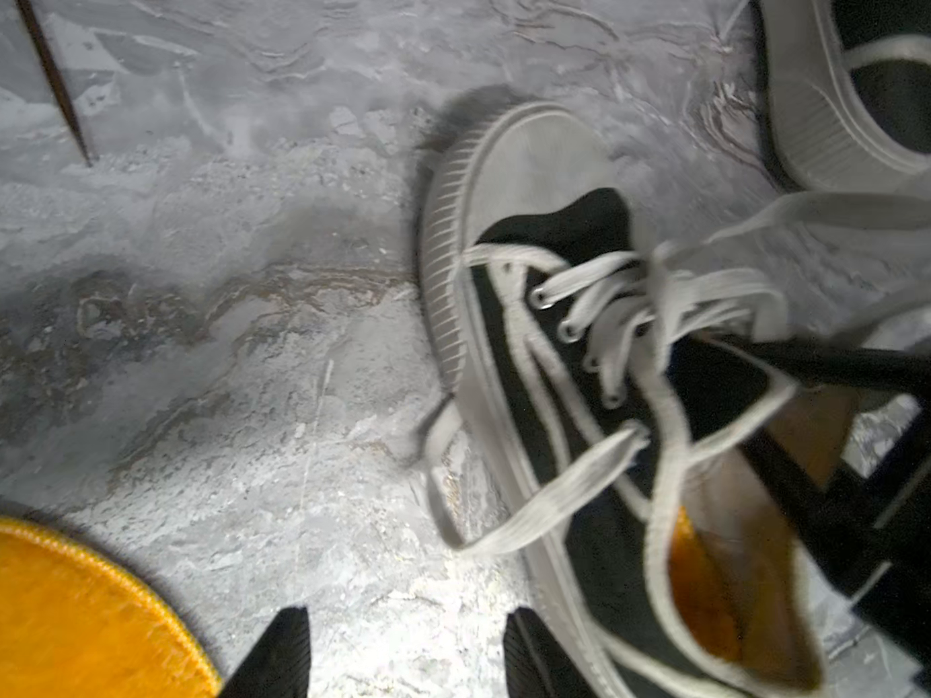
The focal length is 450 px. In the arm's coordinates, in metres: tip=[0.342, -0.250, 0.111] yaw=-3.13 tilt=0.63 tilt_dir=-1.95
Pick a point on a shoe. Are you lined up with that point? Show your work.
Shoe: pixel (543, 393)
Spot straight below the gripper: (349, 537)
Error right in the picture ≈ 0.069 m
Error up in the picture ≈ 0.053 m
Picture right, in the arm's axes = (cos(yaw), sin(yaw)) = (cos(-3.13), sin(-3.13)) = (-1.000, -0.012)
Picture up, in the arm's axes = (-sin(yaw), cos(yaw)) = (0.012, -1.000)
Move = error right * picture right + error up * picture up = 0.069 * (-1.000, -0.012) + 0.053 * (0.012, -1.000) = (-0.068, -0.054) m
Goal = tip + move = (0.342, -0.250) + (-0.068, -0.054) = (0.274, -0.304) m
Distance to move = sqrt((-0.068)^2 + (-0.054)^2) = 0.087 m
Lined up (within 0.02 m)? 0.087 >= 0.02, so no
